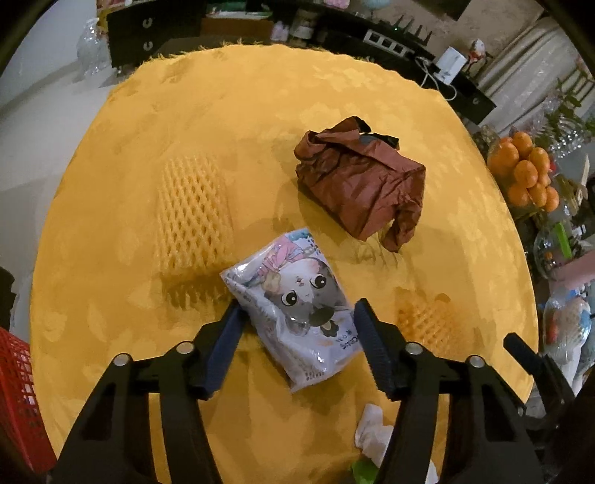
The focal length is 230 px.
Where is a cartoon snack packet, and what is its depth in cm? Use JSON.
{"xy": [294, 309], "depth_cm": 10.5}
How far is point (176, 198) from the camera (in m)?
0.12
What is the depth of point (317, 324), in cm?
10.4
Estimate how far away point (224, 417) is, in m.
0.10
